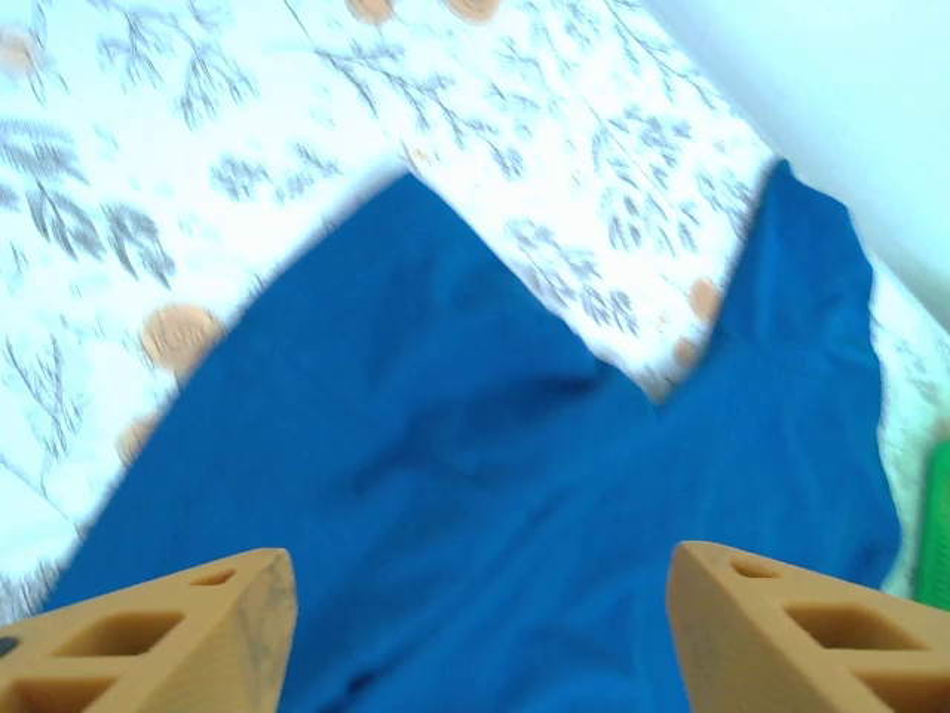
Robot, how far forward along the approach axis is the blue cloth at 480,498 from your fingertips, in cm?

15.0 cm along the approach axis.

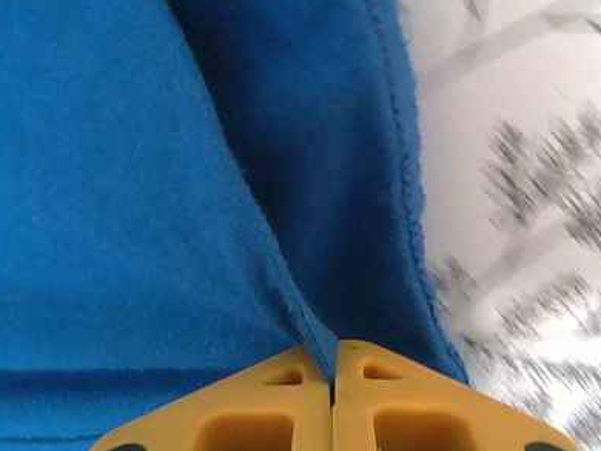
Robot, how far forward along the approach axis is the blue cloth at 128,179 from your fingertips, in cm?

3.1 cm along the approach axis.

